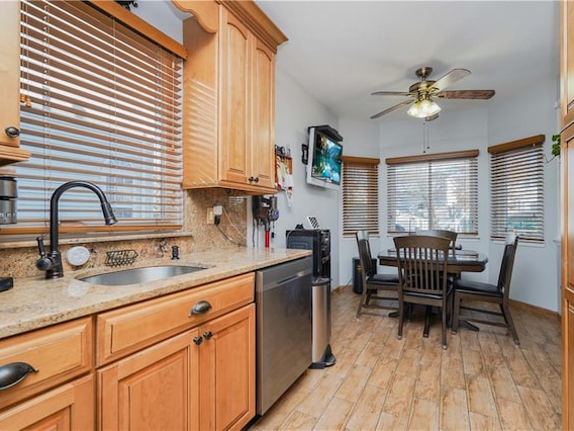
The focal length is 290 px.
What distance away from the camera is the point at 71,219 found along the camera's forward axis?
1.45 meters

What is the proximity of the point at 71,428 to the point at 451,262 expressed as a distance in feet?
9.52

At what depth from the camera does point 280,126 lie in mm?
3163

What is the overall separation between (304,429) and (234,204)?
161 cm

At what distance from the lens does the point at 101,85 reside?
1.59 meters

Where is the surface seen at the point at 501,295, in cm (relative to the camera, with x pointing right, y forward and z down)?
(199, 264, 74)

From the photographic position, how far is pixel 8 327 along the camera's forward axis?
2.34 ft

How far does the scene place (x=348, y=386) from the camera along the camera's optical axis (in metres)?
2.00

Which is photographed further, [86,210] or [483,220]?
[483,220]

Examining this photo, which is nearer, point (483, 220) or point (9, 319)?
point (9, 319)

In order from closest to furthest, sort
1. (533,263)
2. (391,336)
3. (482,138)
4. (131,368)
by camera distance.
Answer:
(131,368) < (391,336) < (533,263) < (482,138)

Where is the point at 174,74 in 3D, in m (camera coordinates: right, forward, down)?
(-0.76, 1.99, -0.96)

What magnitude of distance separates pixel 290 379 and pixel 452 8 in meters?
2.91

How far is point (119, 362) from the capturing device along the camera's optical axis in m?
0.97

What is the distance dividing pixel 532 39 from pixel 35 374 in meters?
3.88

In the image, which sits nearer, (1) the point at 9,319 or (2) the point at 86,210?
(1) the point at 9,319

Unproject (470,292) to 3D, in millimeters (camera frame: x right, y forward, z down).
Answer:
(1767, 2757, 743)

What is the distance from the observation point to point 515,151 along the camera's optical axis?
3729 mm

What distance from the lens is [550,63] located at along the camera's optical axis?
2.93 m

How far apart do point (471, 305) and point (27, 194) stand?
445 centimetres

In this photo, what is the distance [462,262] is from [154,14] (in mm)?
3151

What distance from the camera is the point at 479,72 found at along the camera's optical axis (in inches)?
124

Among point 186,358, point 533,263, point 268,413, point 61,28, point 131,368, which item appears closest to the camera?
point 131,368
